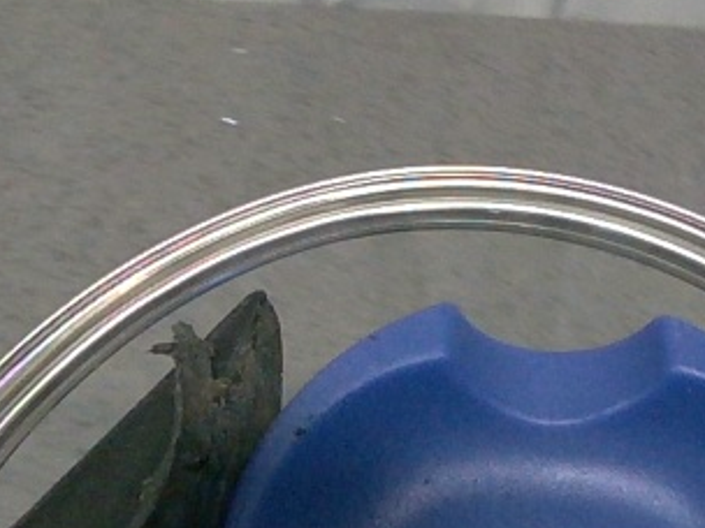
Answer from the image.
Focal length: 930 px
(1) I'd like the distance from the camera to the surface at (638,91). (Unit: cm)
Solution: Estimated at 43.7 cm.
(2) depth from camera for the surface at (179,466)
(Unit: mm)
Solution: The camera is 76 mm from the surface at (179,466).
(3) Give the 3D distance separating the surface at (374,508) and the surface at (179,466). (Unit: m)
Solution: approx 0.020 m
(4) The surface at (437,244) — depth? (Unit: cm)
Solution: Approximately 36.4 cm.
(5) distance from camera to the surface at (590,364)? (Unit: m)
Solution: The camera is 0.091 m from the surface at (590,364).
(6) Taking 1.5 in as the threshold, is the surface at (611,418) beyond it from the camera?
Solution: Yep.
